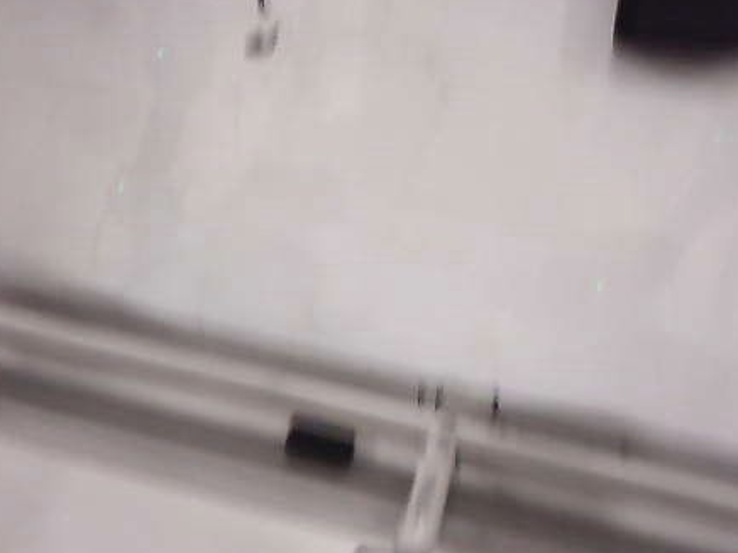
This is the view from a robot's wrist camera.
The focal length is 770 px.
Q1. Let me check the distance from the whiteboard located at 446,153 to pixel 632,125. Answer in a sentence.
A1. The direct distance between the whiteboard located at 446,153 and pixel 632,125 works out to 3.1 in.

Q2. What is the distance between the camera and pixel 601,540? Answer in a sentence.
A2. From the lens, pixel 601,540 is about 13.5 in away.

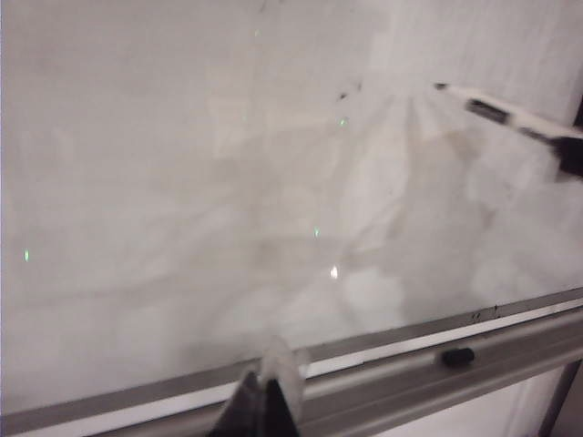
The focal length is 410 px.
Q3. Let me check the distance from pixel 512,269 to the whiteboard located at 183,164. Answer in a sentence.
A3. The direct distance between pixel 512,269 and the whiteboard located at 183,164 works out to 16.0 in.

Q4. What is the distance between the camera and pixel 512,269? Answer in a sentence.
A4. From the lens, pixel 512,269 is about 19.4 in away.

